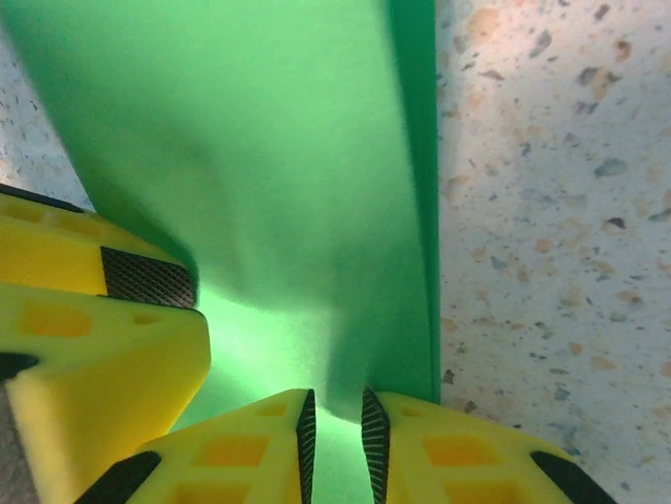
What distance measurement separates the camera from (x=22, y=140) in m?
0.13

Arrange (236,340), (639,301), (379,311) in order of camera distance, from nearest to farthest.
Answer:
1. (639,301)
2. (379,311)
3. (236,340)

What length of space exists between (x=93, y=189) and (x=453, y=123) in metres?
0.10

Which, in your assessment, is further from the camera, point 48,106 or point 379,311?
point 48,106

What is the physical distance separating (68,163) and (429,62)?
0.352 ft

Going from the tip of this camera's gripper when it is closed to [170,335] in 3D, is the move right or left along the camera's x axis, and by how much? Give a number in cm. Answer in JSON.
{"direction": "left", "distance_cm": 3.1}

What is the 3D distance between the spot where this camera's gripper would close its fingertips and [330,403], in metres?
0.005

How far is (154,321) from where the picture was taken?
2.96 inches

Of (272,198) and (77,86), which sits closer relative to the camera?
(272,198)

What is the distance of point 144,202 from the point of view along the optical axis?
0.351 feet

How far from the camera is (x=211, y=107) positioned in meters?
0.09

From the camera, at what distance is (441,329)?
7.9 cm

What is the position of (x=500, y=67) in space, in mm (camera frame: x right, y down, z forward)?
(25, -29, 62)

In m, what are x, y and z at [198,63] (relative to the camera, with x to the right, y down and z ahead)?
(-0.029, -0.041, 0.086)

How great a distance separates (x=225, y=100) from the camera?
0.280 ft

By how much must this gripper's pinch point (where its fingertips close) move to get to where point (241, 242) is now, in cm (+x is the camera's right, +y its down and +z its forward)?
(-2.4, -3.8, 0.2)

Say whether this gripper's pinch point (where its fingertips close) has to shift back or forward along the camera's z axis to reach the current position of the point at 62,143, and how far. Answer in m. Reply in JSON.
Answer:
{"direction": "forward", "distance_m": 0.024}

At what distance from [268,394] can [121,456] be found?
4.4 centimetres

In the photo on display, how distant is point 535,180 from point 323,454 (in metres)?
0.08

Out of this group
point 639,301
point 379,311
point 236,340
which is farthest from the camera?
point 236,340

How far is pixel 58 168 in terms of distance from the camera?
122 mm

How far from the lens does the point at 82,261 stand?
0.313ft

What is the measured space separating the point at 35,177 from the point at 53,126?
22 millimetres

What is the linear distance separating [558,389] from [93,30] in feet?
0.42

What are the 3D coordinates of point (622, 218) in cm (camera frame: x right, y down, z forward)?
(4.2, -0.6, 6.0)

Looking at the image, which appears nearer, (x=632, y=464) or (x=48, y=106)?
(x=632, y=464)

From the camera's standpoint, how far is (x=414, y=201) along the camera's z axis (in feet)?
0.24
